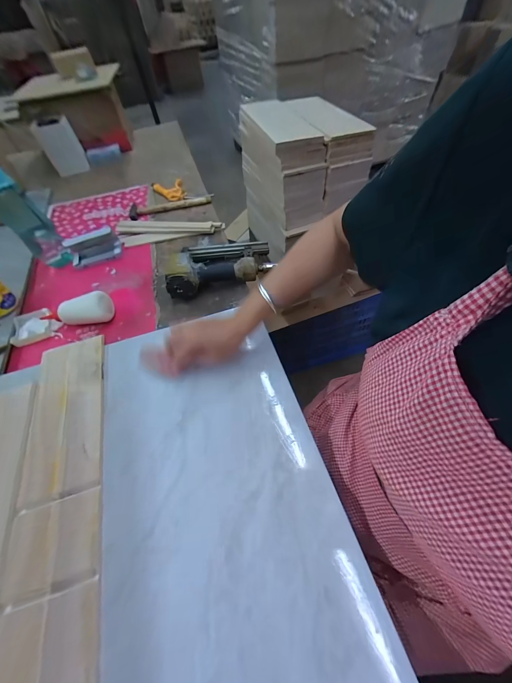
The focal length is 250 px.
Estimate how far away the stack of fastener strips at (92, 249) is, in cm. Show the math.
Endpoints: (70, 254), (119, 238)
Physical span ≈ 13.2 cm
Span in the image = √((119 − 70)² + (254 − 238)²) = 52 px
Distance = focal length × physical span ÷ span in the image = 250 × 13.2 ÷ 52 = 63.5 cm
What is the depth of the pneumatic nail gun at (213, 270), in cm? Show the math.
Endpoints: (164, 280), (269, 250)
Physical span ≈ 25.1 cm
Span in the image = √((269 − 164)² + (280 − 250)²) = 109 px
Distance = focal length × physical span ÷ span in the image = 250 × 25.1 ÷ 109 = 57.6 cm
